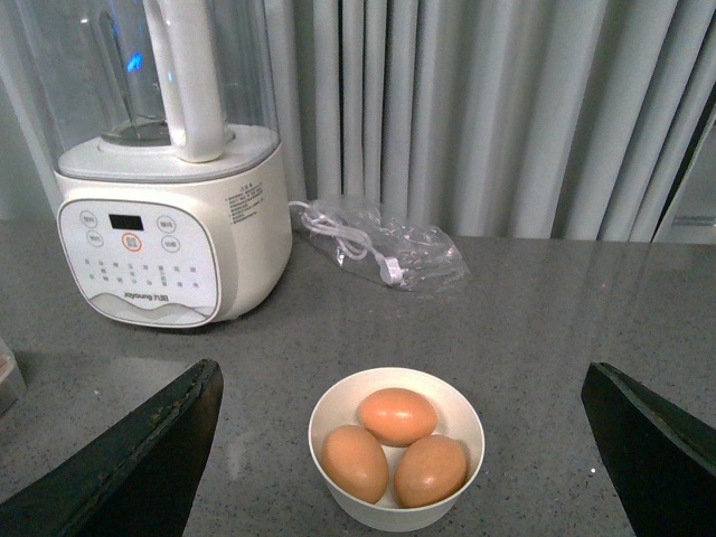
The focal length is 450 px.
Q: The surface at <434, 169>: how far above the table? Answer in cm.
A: around 9.7 cm
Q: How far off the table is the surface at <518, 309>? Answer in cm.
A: around 0.0 cm
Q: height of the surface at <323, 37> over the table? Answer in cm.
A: around 26.4 cm
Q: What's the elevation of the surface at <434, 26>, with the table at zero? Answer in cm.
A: around 27.7 cm
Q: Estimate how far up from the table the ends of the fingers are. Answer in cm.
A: around 22.0 cm
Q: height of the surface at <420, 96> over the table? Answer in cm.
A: around 19.8 cm
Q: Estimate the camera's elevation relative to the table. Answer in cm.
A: around 29.0 cm
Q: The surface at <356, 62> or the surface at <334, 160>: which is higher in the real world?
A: the surface at <356, 62>
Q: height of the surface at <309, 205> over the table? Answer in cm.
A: around 4.9 cm
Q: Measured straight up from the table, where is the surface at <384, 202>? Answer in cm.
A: around 4.7 cm
